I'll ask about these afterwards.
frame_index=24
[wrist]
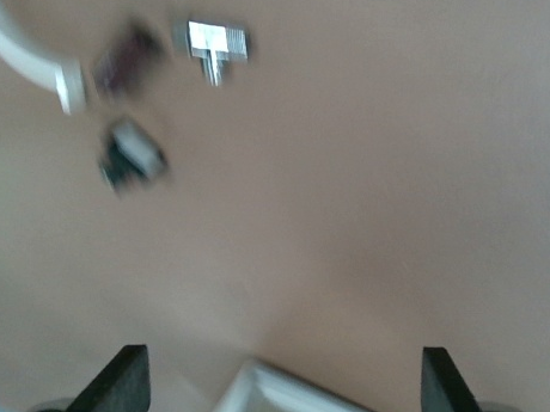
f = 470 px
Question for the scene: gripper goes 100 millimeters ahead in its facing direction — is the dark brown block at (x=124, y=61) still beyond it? Yep.
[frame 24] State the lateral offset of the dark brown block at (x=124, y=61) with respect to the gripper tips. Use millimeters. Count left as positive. 139
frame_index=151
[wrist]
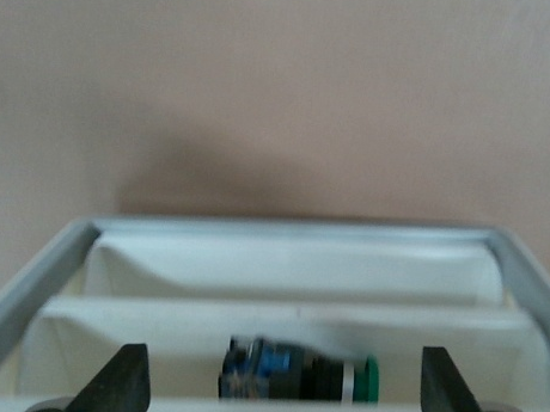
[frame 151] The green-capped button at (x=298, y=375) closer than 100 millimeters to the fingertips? Yep.
